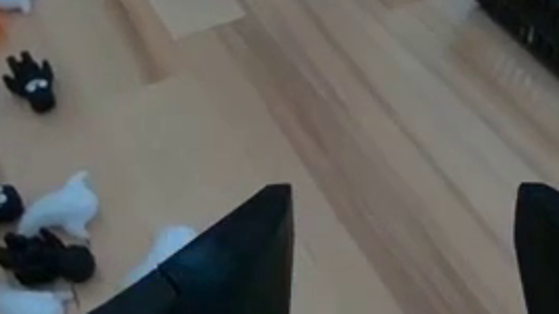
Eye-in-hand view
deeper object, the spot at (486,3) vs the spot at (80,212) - The spot at (486,3).
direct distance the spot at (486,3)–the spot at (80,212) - 0.230 m.
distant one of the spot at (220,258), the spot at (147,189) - The spot at (147,189).
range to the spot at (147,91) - 0.325 m.
